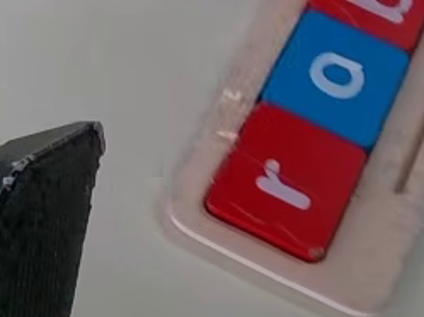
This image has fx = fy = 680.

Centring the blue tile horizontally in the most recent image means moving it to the left.
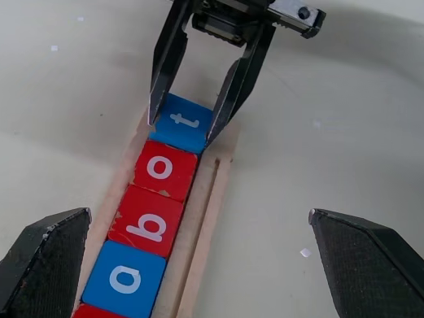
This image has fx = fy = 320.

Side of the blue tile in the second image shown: left.
